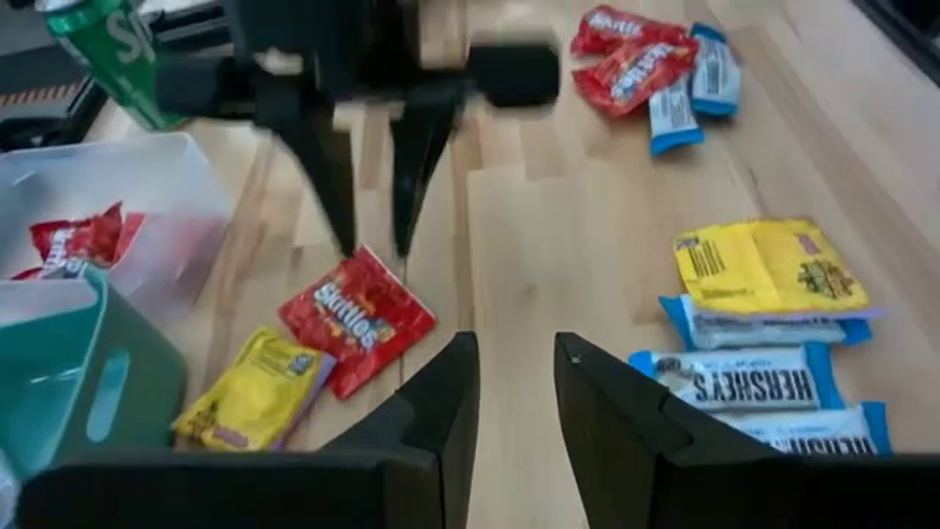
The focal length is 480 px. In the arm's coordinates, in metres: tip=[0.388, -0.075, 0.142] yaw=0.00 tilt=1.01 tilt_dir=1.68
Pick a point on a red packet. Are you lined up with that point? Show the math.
Red packet: pixel (356, 315)
Where the gripper would land if it went straight down: (551, 494)
Gap right in the image ≈ -0.109 m
Gap up in the image ≈ 0.104 m
Image right, in the arm's axes = (cos(yaw), sin(yaw)) = (cos(0.00), sin(0.00)) = (1.000, 0.000)
Image up, in the arm's axes = (-sin(yaw), cos(yaw)) = (0.000, 1.000)
Move = gap right × image right + gap up × image up = -0.109 × (1.000, 0.000) + 0.104 × (0.000, 1.000) = (-0.109, 0.104) m
Target = tip + move = (0.388, -0.075) + (-0.109, 0.104) = (0.279, 0.029) m
Length of the move = √((-0.109)² + 0.104²) = 0.151 m
Lined up (within 0.02 m)? 0.151 ≥ 0.02, so no
